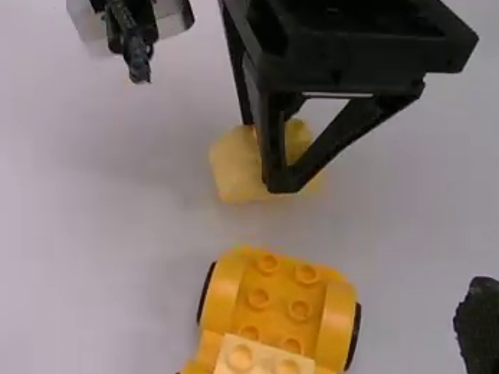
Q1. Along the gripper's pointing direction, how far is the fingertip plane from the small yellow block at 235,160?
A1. 15.4 cm more.

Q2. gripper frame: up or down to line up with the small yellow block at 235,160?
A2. You'd move down.

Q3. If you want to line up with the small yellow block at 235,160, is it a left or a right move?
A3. Right for the small yellow block at 235,160.

